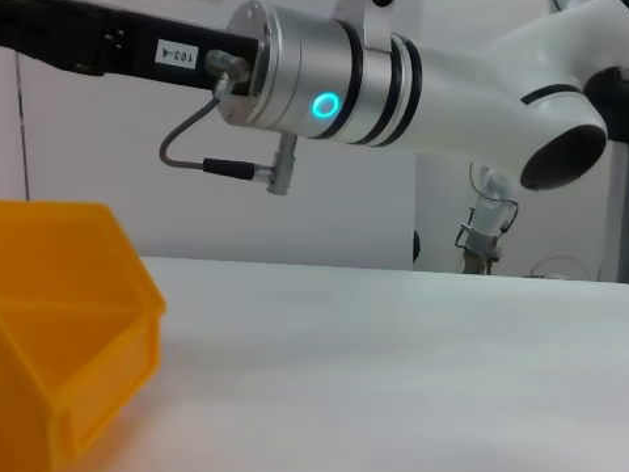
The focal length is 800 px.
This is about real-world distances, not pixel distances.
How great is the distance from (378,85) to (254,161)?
1.251 ft

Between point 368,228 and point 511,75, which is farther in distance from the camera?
point 368,228

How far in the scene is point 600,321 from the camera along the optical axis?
622 mm

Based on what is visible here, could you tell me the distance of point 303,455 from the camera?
1.399ft

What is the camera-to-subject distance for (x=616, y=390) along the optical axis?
0.509m

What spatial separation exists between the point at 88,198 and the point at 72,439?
49.1 centimetres

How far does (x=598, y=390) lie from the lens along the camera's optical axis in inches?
19.95

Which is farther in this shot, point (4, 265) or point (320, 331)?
point (320, 331)

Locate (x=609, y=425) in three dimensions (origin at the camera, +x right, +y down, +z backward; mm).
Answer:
(165, 106, -463)

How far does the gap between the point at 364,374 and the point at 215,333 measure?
128 millimetres

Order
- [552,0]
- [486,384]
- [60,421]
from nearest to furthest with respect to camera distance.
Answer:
[60,421]
[486,384]
[552,0]

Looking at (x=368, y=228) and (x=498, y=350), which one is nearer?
(x=498, y=350)

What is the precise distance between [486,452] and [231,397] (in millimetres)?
154

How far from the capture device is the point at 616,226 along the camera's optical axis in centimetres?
205.1

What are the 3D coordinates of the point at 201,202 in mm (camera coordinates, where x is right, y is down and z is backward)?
(-114, -34, -800)

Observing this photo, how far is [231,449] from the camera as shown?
43.2 cm

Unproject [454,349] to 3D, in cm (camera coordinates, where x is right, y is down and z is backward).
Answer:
(9.8, 7.9, -56.8)

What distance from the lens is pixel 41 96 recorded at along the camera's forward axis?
2.613 feet

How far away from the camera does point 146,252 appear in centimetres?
81.4

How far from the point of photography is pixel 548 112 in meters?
0.454

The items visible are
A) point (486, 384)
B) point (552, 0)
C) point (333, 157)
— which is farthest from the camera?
point (552, 0)

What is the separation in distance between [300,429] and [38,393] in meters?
0.165

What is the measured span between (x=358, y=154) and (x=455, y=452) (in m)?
0.394
